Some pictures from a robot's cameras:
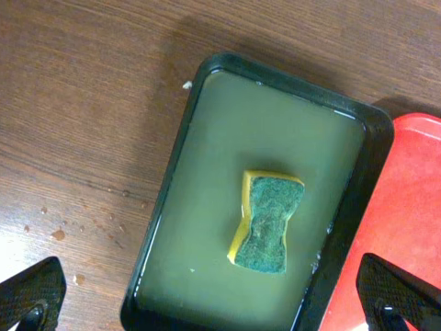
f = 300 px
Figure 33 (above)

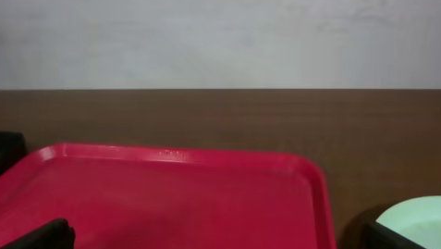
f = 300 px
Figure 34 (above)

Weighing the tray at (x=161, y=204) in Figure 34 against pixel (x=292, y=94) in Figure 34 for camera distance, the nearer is the tray at (x=161, y=204) in Figure 34.
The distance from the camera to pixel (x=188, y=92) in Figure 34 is 63.9 centimetres.
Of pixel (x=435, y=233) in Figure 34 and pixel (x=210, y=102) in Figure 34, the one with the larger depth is pixel (x=210, y=102) in Figure 34.
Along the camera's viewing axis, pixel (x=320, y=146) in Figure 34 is 43.3 centimetres out.
